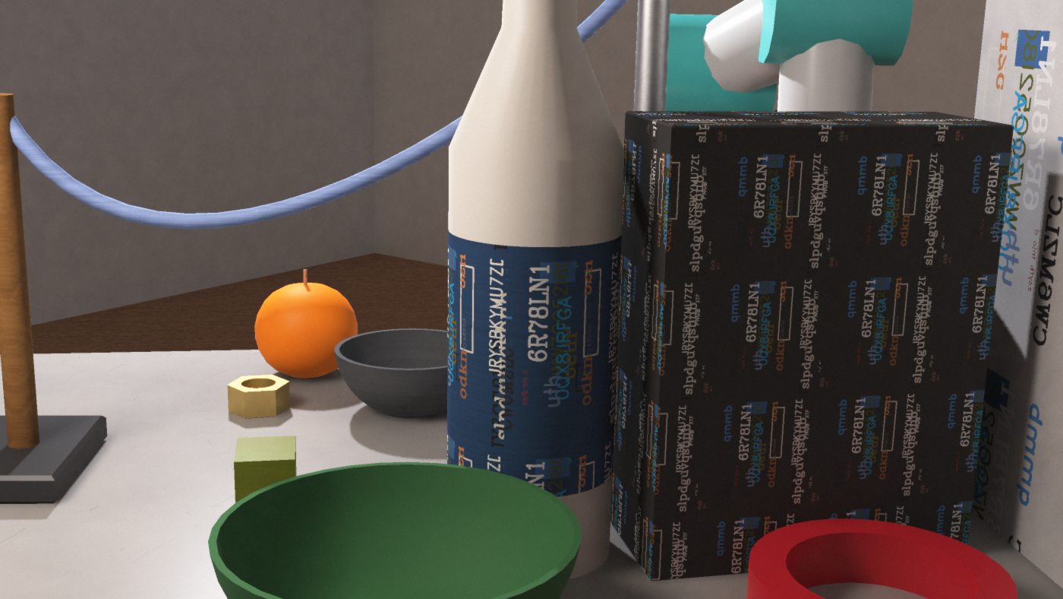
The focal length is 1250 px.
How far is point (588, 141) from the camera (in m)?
0.512
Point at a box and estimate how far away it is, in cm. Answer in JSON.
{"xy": [800, 325], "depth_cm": 53.7}
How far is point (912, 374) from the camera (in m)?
0.555
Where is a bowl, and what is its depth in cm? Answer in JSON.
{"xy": [395, 383], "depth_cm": 72.7}
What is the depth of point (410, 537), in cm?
53.8
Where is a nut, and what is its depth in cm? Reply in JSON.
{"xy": [258, 396], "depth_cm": 74.9}
